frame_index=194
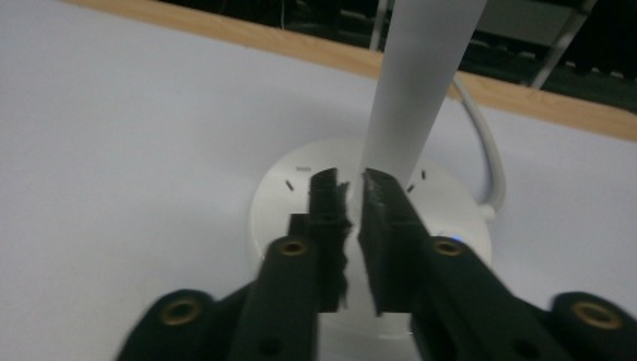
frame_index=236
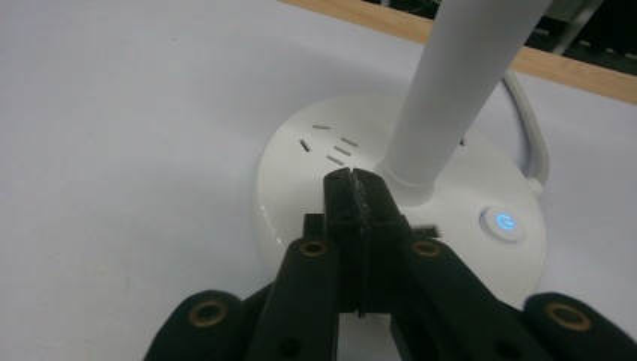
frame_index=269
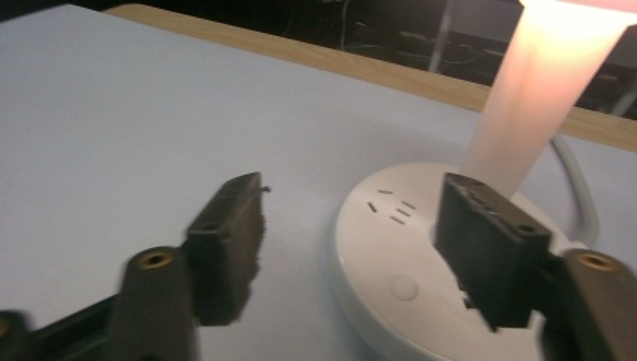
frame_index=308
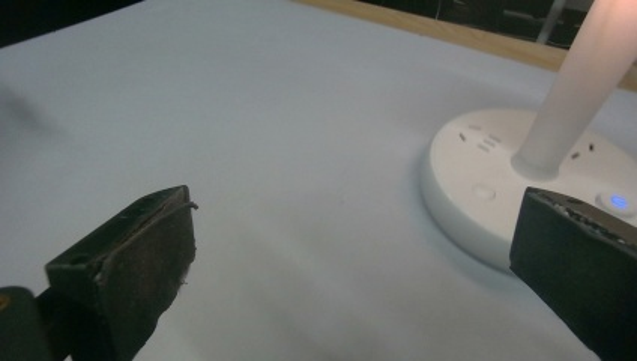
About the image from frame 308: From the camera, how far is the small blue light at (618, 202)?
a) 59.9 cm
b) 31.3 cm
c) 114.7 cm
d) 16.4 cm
d) 16.4 cm

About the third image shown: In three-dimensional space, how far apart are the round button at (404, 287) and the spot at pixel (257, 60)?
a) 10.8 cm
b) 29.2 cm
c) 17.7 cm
b) 29.2 cm

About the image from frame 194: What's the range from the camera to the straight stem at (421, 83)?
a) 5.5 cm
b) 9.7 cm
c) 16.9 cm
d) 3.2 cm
b) 9.7 cm

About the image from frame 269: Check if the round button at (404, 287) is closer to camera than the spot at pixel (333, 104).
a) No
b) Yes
b) Yes

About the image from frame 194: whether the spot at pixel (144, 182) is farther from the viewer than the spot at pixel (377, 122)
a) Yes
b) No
a) Yes

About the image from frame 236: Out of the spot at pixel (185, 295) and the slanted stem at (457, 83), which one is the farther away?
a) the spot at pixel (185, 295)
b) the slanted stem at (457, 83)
a) the spot at pixel (185, 295)

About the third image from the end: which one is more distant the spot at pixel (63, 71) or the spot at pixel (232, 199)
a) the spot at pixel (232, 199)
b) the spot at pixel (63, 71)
b) the spot at pixel (63, 71)

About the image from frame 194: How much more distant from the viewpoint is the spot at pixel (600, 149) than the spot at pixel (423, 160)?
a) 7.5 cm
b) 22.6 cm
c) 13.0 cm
a) 7.5 cm

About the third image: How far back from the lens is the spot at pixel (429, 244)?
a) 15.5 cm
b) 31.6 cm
a) 15.5 cm

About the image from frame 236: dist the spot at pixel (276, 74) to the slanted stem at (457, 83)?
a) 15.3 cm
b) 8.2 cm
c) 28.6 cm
a) 15.3 cm

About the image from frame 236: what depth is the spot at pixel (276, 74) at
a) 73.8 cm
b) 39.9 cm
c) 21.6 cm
c) 21.6 cm

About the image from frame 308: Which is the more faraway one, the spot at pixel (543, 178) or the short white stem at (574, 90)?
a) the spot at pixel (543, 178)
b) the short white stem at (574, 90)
a) the spot at pixel (543, 178)

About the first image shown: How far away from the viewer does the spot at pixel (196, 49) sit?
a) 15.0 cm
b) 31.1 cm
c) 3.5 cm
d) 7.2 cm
b) 31.1 cm

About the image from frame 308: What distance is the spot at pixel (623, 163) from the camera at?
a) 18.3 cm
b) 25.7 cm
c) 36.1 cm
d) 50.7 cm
a) 18.3 cm

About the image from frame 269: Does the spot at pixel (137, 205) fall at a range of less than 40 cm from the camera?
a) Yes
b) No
a) Yes

